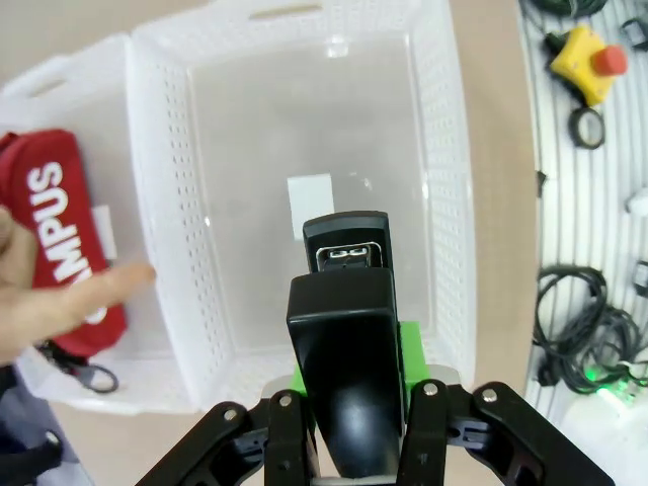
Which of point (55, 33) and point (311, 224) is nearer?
point (311, 224)

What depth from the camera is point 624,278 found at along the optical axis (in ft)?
1.453

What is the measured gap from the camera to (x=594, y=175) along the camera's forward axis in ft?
1.350

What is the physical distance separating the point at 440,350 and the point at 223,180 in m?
0.230

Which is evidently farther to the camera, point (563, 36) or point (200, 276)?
point (563, 36)

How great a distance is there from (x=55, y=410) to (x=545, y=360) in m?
0.705

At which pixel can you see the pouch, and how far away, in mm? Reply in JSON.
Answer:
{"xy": [60, 253], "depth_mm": 265}

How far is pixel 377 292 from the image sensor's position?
0.300 feet

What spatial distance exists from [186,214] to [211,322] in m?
0.093

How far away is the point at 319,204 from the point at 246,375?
0.157 m

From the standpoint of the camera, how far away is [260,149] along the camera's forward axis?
28.8 cm

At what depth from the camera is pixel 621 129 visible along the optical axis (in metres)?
0.390

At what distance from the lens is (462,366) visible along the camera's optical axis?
0.253 metres

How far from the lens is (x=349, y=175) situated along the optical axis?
11.46 inches

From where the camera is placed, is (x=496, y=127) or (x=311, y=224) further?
(x=496, y=127)

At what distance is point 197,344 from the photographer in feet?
0.895

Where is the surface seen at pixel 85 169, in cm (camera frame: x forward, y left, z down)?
(29.4, 22.9, -7.6)

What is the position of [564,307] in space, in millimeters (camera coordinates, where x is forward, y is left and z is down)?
(456, -351, 86)
